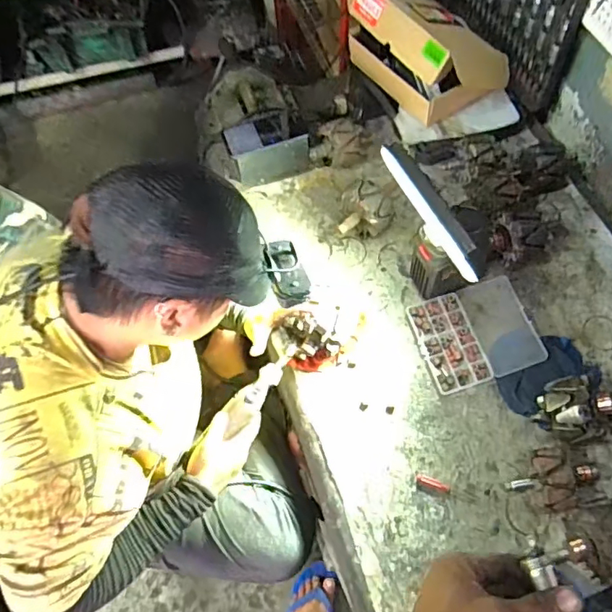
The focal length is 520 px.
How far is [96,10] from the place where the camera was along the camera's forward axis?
1.853 m

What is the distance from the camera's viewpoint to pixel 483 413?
868mm

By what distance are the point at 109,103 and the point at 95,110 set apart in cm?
5.7

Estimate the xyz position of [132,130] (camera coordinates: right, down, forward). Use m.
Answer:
(-0.669, -0.682, 2.118)

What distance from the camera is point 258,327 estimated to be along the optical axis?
2.938 ft

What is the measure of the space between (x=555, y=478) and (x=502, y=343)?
0.838ft

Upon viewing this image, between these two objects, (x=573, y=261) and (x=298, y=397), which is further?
(x=573, y=261)

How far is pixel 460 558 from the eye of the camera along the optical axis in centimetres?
37.8

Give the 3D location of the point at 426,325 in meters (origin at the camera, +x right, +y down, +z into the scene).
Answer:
(0.220, 0.036, 0.935)

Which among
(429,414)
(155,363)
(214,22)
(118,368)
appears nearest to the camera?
(118,368)

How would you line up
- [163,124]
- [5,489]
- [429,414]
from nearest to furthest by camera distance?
[5,489] < [429,414] < [163,124]

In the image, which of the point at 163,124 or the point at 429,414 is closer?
the point at 429,414

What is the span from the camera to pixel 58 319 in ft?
2.006

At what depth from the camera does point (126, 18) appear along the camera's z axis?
6.176 ft

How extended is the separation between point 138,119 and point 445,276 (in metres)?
1.651

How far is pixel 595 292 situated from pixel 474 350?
286mm

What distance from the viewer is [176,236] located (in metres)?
0.550

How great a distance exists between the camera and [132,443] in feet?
2.170

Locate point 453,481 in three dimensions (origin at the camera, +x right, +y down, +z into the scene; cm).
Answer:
(23.7, 28.1, 81.8)

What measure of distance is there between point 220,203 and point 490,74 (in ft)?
2.672

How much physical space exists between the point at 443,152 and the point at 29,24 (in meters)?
1.545

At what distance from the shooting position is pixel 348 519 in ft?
2.624

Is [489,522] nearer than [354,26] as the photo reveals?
Yes
